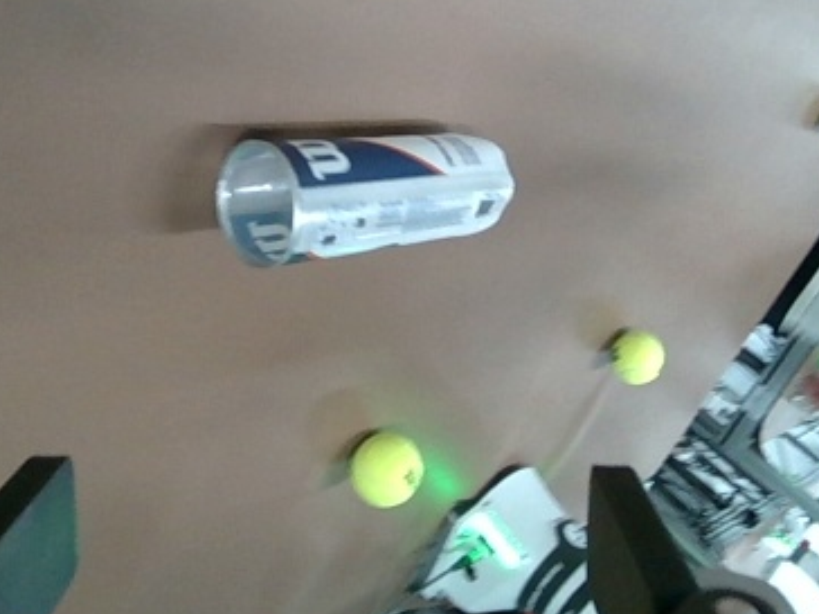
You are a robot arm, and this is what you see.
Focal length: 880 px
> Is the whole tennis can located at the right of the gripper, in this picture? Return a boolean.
False
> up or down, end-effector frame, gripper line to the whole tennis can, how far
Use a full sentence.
On the wrist cam picture, the whole tennis can is away from where the fingers aim, vertically, by 24 millimetres up.
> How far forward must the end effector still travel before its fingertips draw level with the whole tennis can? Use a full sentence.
For the fingertips to be even with the whole tennis can, the arm must advance 323 millimetres.
